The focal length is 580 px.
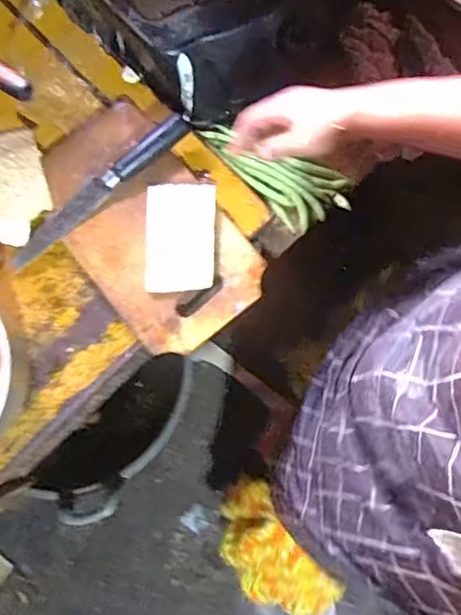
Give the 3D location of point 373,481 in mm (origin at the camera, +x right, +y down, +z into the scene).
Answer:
(130, 155, 540)

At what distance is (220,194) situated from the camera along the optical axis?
642mm

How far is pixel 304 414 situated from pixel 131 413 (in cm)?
35.9

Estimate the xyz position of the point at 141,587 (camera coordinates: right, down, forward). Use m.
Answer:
(-0.181, 0.562, 1.230)

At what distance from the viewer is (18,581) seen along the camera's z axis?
4.107 ft

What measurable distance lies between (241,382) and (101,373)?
0.67 m

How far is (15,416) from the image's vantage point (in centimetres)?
62.4

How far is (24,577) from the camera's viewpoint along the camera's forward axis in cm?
125.4

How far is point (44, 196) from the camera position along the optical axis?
24.87 inches

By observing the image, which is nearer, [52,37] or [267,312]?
[52,37]

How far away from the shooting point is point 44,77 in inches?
26.22

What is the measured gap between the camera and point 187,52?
0.61m

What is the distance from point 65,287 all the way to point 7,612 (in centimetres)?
91.9

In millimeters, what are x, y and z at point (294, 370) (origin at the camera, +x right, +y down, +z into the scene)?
(125, 118, 1149)

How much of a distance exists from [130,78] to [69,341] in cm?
31.4

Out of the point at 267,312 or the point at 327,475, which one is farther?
the point at 267,312

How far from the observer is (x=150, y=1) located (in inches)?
23.85

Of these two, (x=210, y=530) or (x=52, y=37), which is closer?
(x=52, y=37)

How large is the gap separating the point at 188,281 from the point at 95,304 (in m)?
0.11

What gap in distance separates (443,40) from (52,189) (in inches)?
20.25

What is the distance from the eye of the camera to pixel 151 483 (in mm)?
1226
